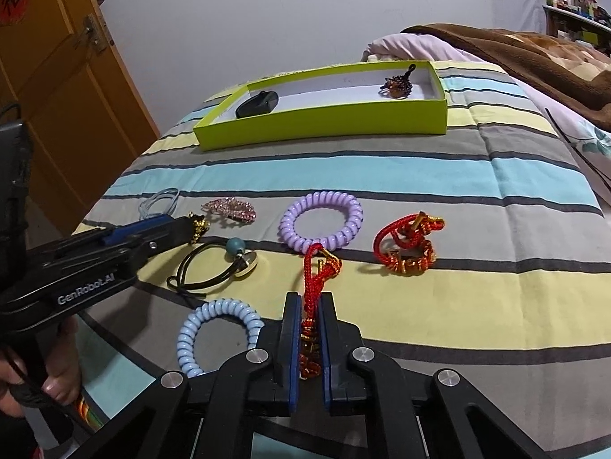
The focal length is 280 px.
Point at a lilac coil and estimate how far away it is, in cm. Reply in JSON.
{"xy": [324, 199], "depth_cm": 19.0}
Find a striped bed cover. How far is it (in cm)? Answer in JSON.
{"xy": [523, 302], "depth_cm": 10.6}
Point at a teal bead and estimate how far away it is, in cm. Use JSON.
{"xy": [234, 245], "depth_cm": 17.6}
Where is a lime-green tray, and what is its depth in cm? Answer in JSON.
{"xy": [341, 95], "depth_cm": 32.6}
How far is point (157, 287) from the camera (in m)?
0.180
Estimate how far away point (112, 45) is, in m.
0.657
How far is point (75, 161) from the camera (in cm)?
95.4
